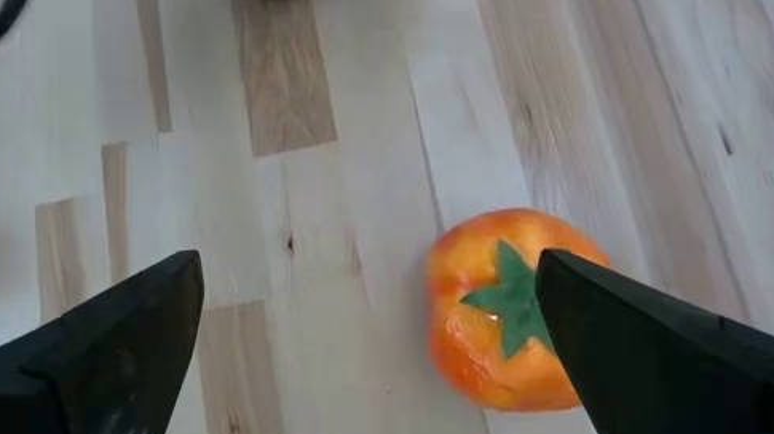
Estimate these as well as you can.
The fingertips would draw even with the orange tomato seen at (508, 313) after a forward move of 62 mm.
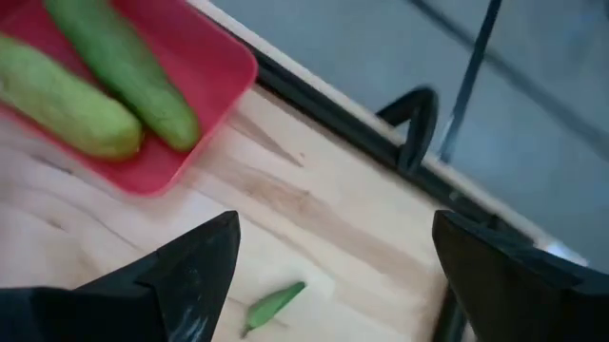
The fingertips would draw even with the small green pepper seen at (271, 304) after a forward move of 98 mm.
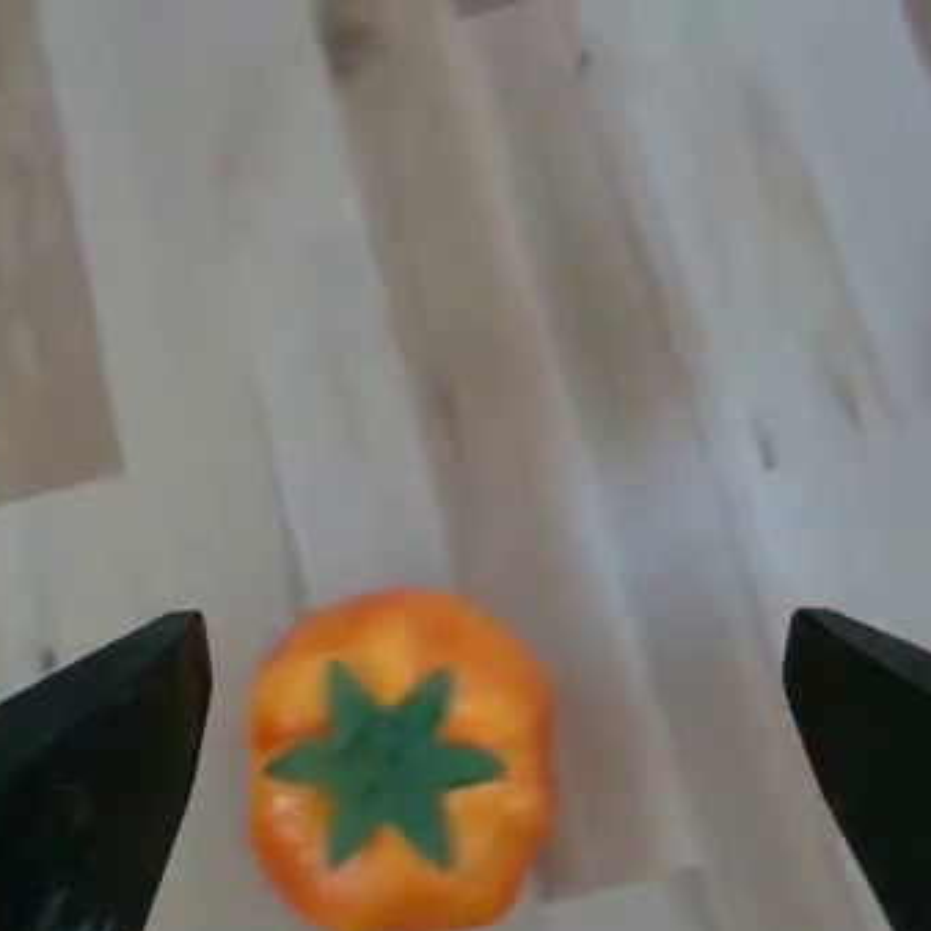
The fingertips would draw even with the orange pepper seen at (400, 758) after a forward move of 61 mm.
